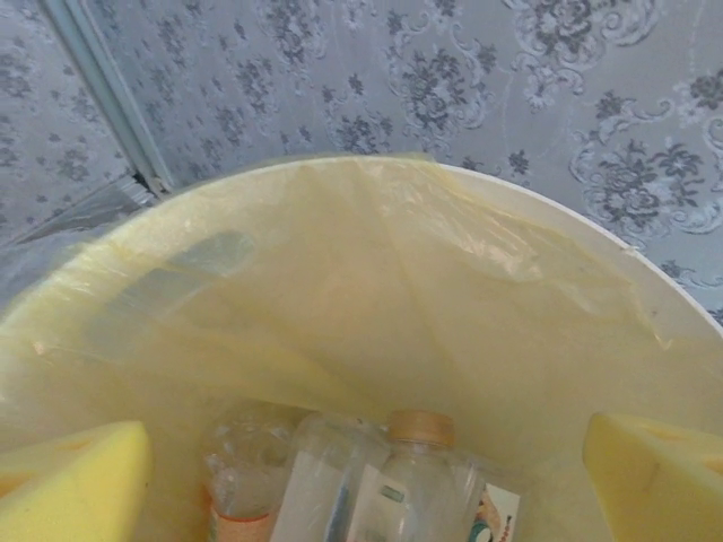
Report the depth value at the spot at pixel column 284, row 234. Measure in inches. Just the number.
8.4

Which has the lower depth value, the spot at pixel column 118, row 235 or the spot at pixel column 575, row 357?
spot at pixel column 118, row 235

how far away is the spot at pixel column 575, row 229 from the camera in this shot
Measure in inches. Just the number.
6.8

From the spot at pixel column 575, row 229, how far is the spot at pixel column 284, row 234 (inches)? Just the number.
5.0

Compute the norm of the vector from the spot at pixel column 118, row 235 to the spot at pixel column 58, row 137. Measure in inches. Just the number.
20.4

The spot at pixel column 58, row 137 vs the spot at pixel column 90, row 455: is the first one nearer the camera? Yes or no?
No.

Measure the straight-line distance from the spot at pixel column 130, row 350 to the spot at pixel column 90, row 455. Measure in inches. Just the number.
5.1

